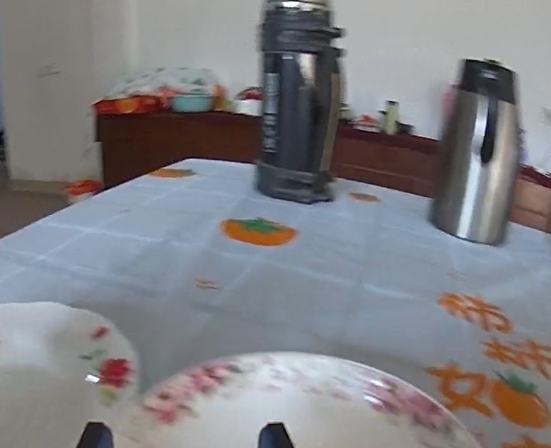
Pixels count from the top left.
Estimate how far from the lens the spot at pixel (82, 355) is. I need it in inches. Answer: I'd say 9.2 inches.
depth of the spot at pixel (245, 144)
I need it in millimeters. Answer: 2454 millimeters or so.
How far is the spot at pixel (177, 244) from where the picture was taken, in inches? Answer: The spot at pixel (177, 244) sits about 17.8 inches away.
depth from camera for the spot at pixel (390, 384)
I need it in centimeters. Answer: Looks like 21.1 centimeters.
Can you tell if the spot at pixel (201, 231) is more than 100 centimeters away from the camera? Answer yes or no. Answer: no
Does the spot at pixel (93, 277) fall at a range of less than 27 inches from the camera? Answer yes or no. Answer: yes
